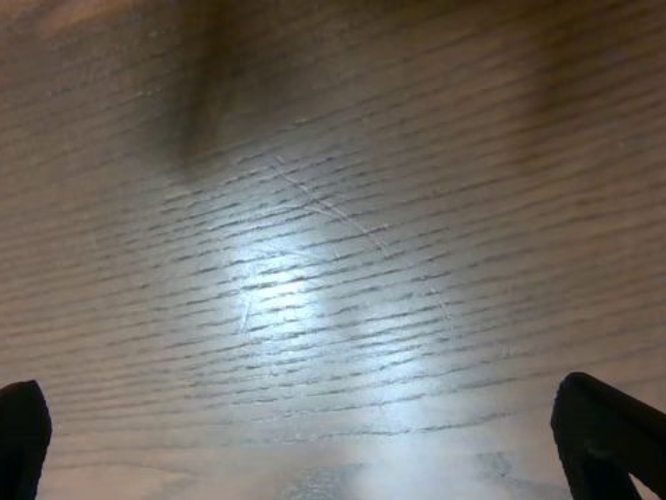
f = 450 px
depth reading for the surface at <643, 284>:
13.8cm
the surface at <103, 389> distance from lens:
18.1cm
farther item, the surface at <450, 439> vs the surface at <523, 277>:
the surface at <450, 439>
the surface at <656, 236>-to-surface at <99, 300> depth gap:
2.9cm
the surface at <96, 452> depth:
20.0cm
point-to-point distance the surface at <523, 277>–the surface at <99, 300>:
14.6cm
